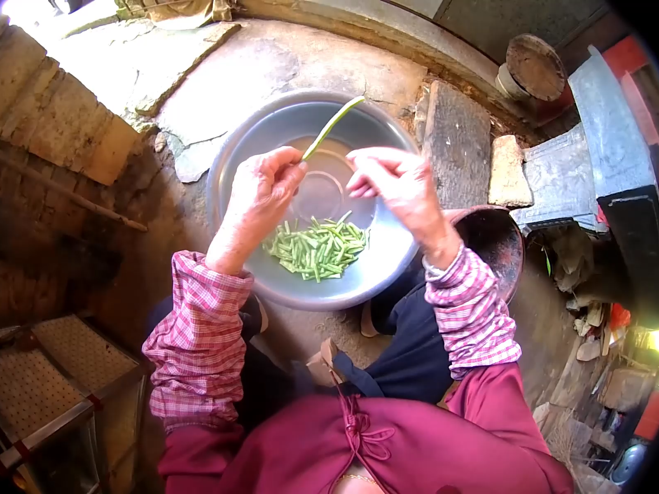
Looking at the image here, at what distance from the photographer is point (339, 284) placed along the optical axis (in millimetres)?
511

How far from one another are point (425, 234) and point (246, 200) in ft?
0.609

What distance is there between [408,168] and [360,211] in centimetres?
31.8

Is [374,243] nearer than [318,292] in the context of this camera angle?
No

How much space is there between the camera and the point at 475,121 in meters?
0.780

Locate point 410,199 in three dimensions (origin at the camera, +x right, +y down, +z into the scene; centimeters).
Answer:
(8.5, -5.0, 25.5)

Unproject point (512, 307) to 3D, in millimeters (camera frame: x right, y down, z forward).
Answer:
(782, 246, 851)

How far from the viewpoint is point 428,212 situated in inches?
9.89

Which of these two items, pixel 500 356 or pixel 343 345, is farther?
pixel 343 345

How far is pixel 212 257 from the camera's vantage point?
224mm

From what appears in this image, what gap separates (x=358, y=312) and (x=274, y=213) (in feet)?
1.836

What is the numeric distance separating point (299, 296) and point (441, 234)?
30.6 cm

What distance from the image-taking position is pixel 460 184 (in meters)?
0.769

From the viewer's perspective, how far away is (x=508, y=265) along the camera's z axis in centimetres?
58.9

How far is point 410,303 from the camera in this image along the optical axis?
16.94 inches

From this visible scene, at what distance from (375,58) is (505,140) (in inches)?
24.62

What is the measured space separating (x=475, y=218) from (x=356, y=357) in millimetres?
567

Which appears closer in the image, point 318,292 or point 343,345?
point 318,292

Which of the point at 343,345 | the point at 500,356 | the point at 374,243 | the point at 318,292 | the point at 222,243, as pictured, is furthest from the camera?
the point at 343,345

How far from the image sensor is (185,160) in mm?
720

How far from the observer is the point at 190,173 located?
2.344 ft

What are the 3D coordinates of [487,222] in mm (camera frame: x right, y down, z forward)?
(449, -72, 619)

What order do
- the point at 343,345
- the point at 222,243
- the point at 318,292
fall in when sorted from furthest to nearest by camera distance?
the point at 343,345
the point at 318,292
the point at 222,243
